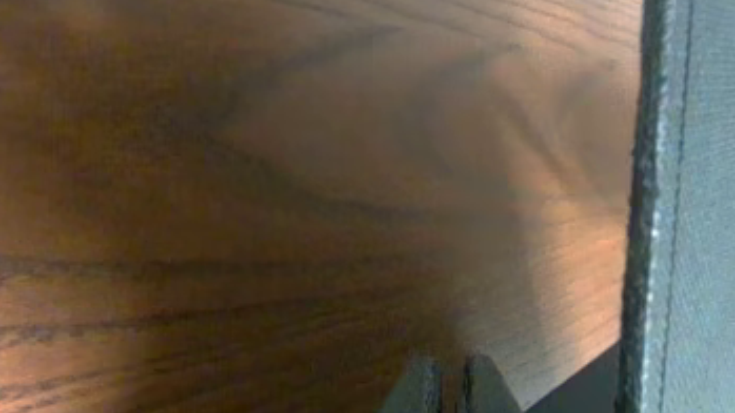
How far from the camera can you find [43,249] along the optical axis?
165 millimetres

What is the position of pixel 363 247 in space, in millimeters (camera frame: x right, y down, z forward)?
(-1, 13, 234)

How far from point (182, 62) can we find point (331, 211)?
0.216 feet

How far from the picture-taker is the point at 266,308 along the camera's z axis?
0.204m

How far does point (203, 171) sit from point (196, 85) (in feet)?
0.082

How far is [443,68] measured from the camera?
0.282 metres

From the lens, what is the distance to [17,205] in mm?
162

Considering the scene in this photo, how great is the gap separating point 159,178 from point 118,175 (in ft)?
0.035

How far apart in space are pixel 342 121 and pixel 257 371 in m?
0.087

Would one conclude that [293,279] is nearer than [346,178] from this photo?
Yes

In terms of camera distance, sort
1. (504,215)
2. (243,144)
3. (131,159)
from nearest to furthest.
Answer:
(131,159) < (243,144) < (504,215)

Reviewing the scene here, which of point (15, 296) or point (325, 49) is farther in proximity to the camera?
point (325, 49)

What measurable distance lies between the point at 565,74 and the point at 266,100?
20.3cm

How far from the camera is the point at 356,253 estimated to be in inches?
9.14

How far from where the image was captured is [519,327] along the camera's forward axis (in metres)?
0.290

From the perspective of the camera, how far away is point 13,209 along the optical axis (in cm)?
16.2

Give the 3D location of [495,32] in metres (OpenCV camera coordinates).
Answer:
(0.061, -0.083, 0.315)

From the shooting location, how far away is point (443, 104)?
0.278 m

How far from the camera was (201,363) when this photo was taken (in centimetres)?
18.8

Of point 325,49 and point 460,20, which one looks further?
point 460,20

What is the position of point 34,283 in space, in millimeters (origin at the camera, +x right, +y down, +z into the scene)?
(-73, 17, 163)

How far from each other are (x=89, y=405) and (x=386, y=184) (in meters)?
0.119

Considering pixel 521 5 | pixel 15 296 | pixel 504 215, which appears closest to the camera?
pixel 15 296
